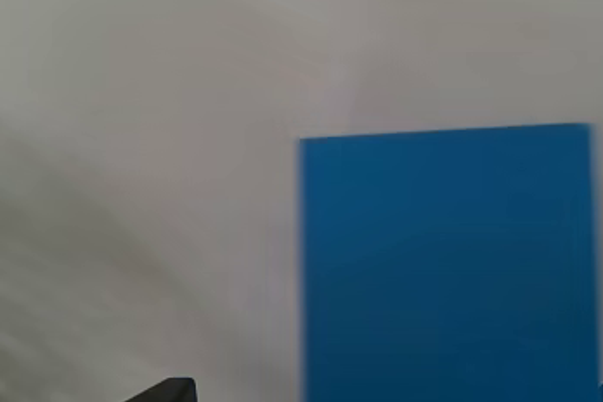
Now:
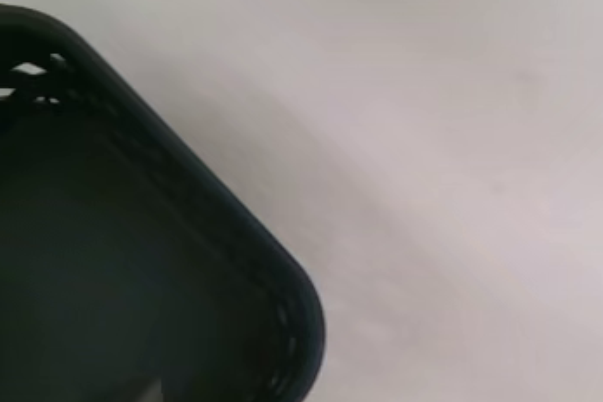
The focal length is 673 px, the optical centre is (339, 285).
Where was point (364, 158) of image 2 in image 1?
[169, 214]
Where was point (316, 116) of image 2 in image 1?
[88, 157]
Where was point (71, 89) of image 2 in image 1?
out of view
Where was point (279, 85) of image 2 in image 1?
[31, 116]
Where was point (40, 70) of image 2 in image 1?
out of view
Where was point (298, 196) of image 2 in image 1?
[72, 293]
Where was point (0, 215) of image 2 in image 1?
out of view
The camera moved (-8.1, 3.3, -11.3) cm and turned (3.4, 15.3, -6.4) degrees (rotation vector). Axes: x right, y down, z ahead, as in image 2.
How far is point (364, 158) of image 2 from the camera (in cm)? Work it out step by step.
Same point in image 1: (169, 214)
Lens distortion: small
Without the rotation = (169, 214) rotated by (-3.4, -15.3, 6.4) degrees = (-31, 217)
Shift in x = -31 − 364 = -395 px
Pixels from centre = -31 − 339 = -370 px
Depth = (focal length × move right − pixels from centre × move ahead) / shift = (673 × (-8.1) − (-370) × (-11.3)) / (-395) = (-5451.3 − 4181) / (-395) = -9632.3 / (-395) = 24.4 cm
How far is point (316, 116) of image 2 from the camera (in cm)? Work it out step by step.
Same point in image 1: (88, 157)
Lens distortion: small
Without the rotation = (88, 157) rotated by (-3.4, -15.3, 6.4) degrees = (-123, 140)
Shift in x = -123 − 316 = -439 px
Pixels from centre = -123 − 339 = -462 px
Depth = (focal length × move right − pixels from centre × move ahead) / shift = (673 × (-8.1) − (-462) × (-11.3)) / (-439) = (-5451.3 − 5220.6) / (-439) = -10671.9 / (-439) = 24.3 cm
